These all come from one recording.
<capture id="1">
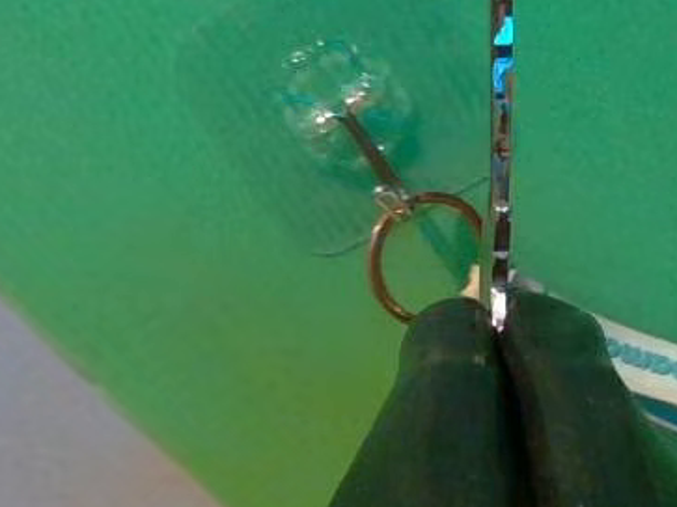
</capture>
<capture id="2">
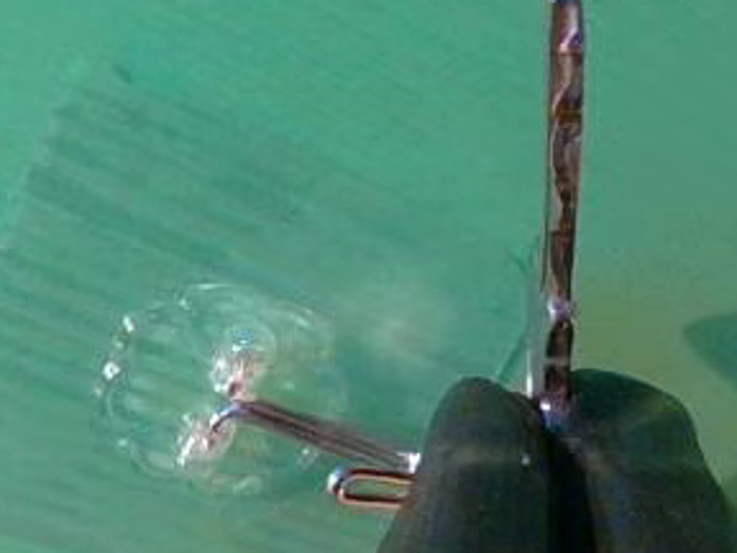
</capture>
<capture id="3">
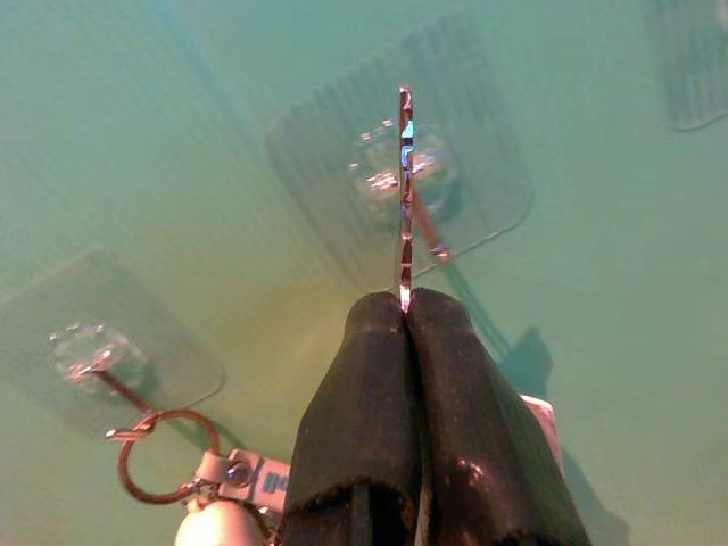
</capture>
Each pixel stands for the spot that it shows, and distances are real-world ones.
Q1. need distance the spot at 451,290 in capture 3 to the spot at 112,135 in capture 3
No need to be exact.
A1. about 9 cm

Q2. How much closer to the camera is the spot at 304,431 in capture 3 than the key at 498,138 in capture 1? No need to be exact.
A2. 5 cm

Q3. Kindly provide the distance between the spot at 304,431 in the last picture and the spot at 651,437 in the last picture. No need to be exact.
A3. about 17 cm

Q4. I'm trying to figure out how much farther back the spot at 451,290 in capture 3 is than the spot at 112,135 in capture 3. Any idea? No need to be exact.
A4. about 3 cm

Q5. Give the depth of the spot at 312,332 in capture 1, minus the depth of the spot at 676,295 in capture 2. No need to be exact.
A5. 6 cm

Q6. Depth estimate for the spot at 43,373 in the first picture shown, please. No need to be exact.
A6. about 20 cm

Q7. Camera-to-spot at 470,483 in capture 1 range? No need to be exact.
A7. about 6 cm

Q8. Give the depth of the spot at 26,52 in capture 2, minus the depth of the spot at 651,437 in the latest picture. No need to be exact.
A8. -8 cm

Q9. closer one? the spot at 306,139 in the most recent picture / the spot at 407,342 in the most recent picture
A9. the spot at 407,342 in the most recent picture

